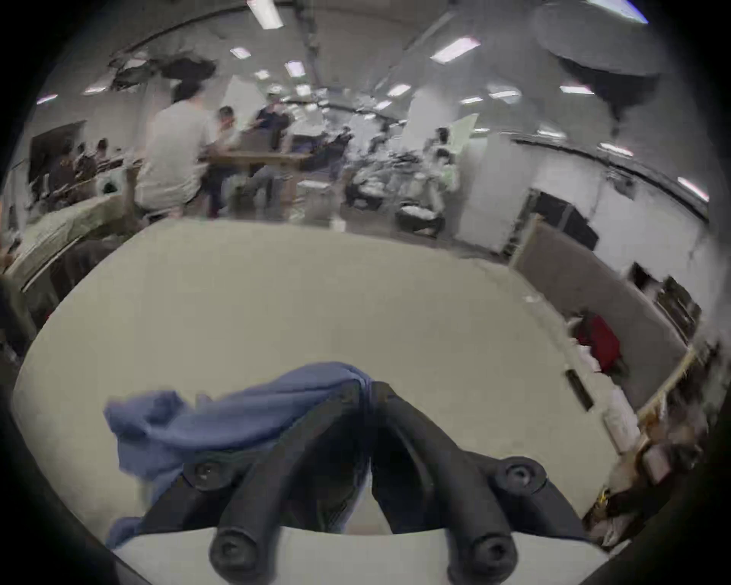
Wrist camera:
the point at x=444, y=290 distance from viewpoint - 692 mm
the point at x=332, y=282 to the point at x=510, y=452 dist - 566 mm
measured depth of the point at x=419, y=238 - 2782 mm
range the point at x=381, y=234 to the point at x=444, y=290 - 2005 mm
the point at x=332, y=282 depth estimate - 577 mm
